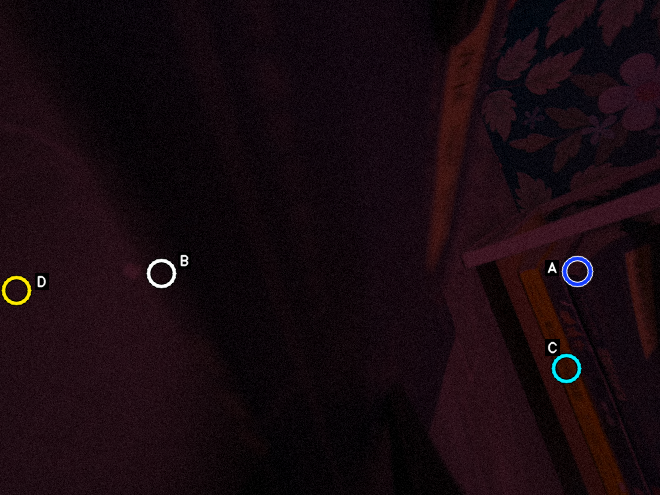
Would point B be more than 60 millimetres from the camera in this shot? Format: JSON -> {"result": true}
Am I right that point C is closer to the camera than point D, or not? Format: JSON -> {"result": false}
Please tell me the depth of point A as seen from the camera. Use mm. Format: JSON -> {"result_mm": 188}
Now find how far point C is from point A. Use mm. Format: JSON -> {"result_mm": 70}
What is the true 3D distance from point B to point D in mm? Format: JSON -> {"result_mm": 30}
